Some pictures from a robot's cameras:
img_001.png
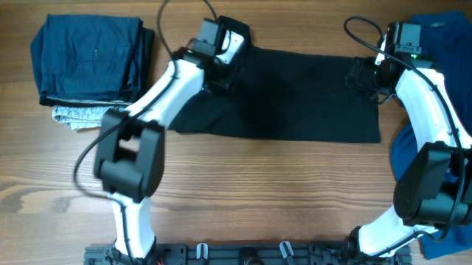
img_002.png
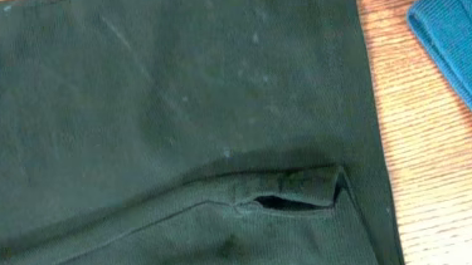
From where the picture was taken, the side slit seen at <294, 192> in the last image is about 185 mm away.
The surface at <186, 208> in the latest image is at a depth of 200 mm.
